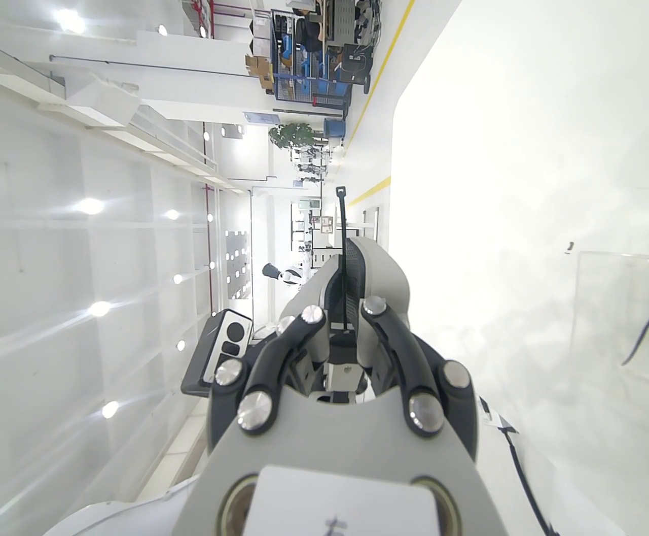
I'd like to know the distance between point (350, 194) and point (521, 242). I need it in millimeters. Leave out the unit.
4230

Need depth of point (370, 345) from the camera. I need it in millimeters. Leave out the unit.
91

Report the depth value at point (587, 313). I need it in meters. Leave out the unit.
0.190

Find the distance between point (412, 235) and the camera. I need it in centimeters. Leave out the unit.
51.7

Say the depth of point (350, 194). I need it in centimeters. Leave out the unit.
434.2

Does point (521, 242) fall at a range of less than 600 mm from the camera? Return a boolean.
true

